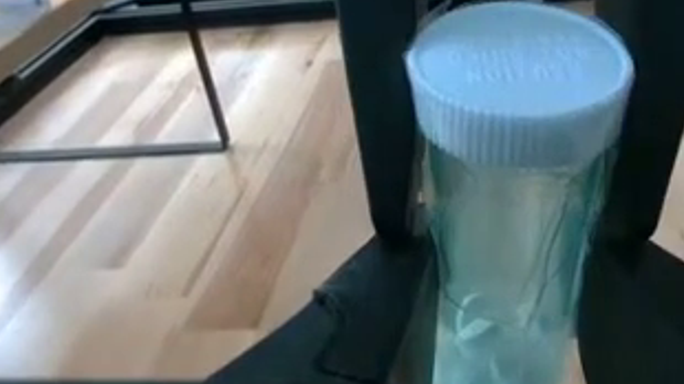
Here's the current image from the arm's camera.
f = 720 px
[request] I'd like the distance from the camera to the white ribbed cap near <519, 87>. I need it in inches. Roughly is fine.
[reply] 3 in.
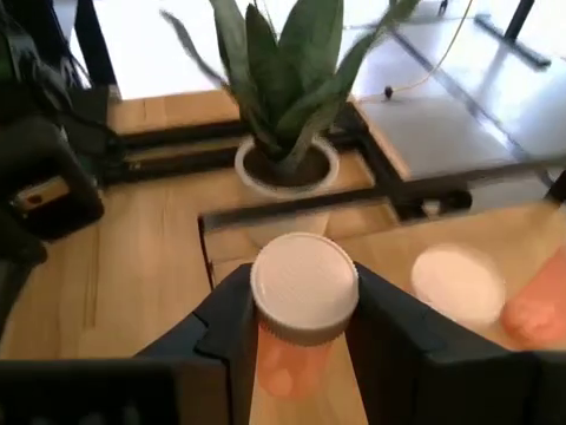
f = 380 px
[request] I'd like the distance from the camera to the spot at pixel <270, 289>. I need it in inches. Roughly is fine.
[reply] 3 in.
